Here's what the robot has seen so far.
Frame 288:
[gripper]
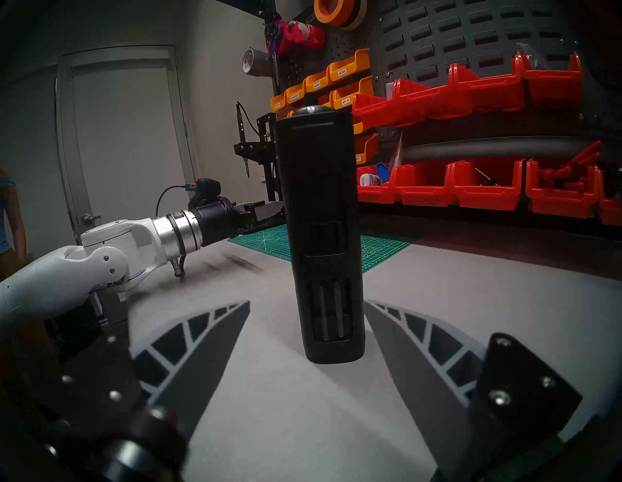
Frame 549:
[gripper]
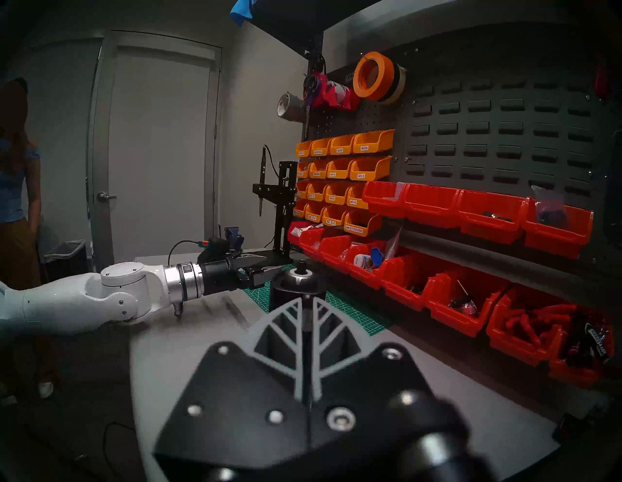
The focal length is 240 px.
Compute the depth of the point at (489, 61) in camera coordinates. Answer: 41.1 centimetres
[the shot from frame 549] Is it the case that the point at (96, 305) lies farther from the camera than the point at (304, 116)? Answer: No
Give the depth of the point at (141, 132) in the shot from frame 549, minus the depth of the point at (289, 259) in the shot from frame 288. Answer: 135.5 centimetres
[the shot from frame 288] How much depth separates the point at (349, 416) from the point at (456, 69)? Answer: 16.8 centimetres
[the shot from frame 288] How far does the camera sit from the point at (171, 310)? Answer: 31.7 centimetres
